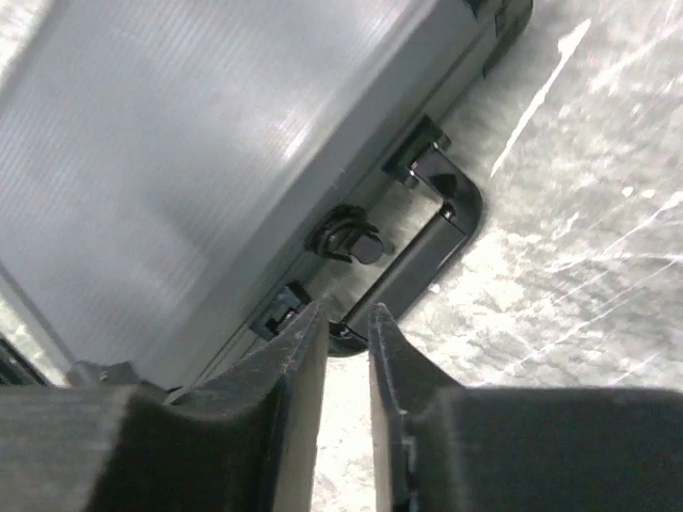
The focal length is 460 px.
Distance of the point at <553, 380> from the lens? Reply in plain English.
The depth of the point at <553, 380> is 263 mm.
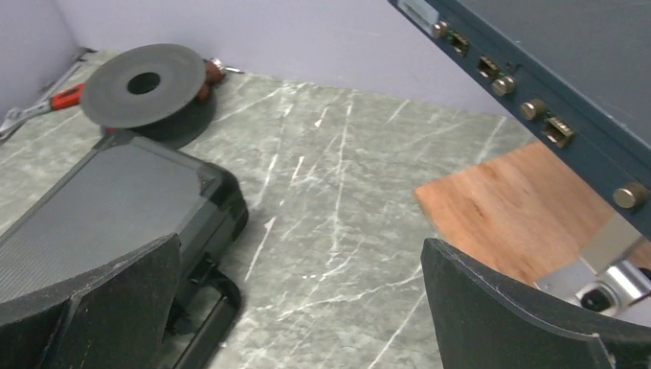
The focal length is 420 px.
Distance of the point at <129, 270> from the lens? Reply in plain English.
The depth of the point at <129, 270> is 109 mm.
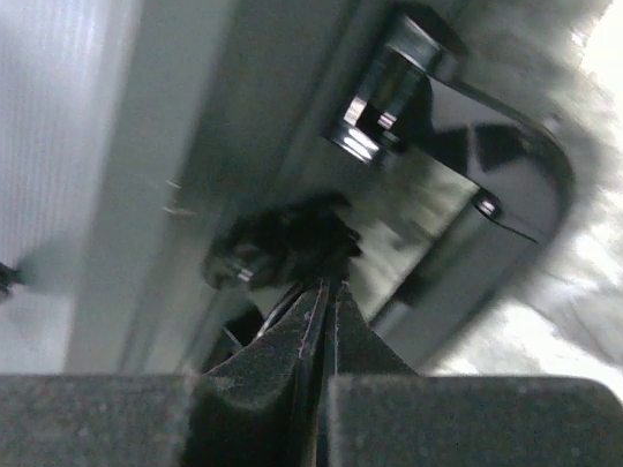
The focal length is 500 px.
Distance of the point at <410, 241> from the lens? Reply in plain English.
The depth of the point at <410, 241> is 177 mm.
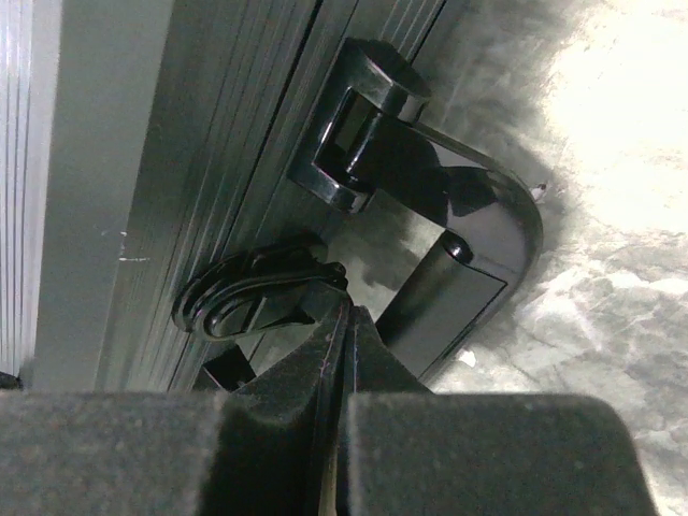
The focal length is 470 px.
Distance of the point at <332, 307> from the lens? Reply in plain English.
The depth of the point at <332, 307> is 140 mm.
